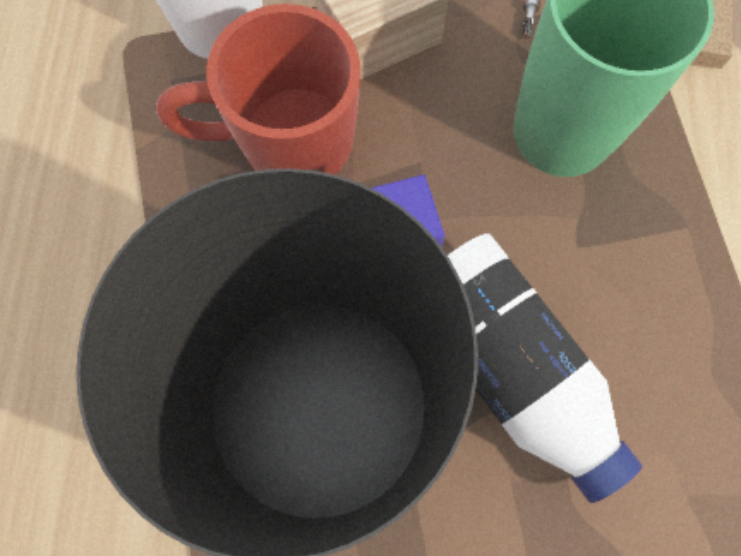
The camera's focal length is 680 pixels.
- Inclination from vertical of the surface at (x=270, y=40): 4 degrees
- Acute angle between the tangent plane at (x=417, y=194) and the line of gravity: 90 degrees
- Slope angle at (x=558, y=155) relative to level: 85 degrees
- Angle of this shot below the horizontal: 73 degrees
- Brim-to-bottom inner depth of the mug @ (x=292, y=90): 2 inches
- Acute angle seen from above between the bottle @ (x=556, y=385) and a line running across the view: 55 degrees
